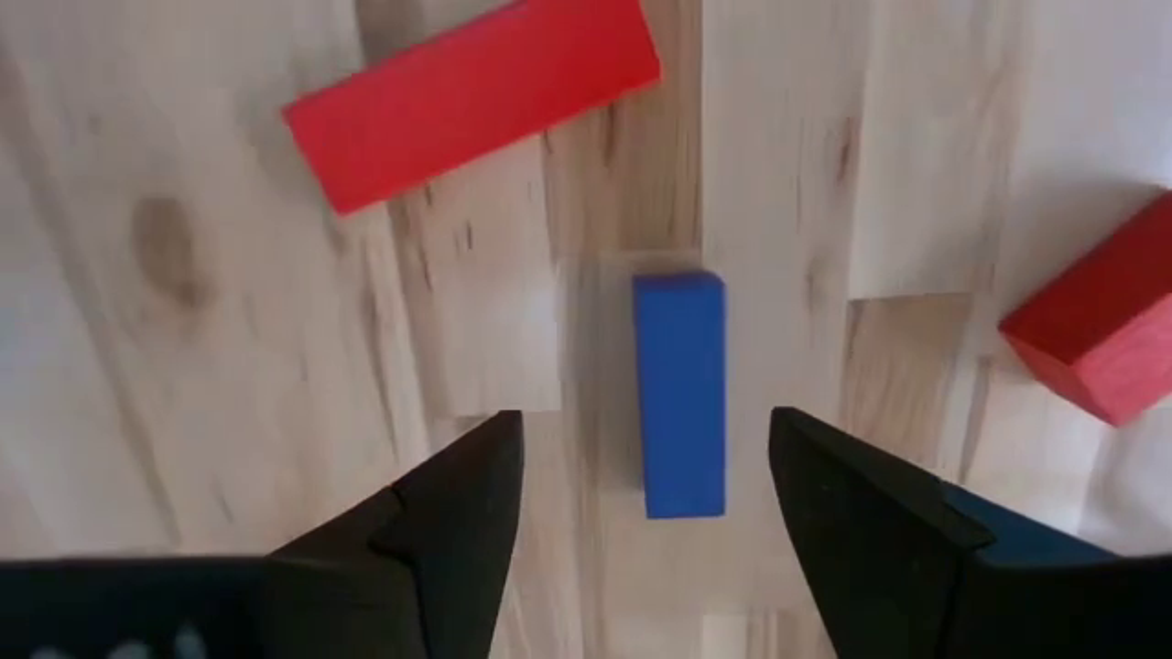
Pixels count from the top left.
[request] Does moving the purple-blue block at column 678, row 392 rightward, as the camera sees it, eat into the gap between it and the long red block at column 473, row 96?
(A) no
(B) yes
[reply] A
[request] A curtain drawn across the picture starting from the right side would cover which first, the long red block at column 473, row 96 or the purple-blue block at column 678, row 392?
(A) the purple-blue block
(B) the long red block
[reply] A
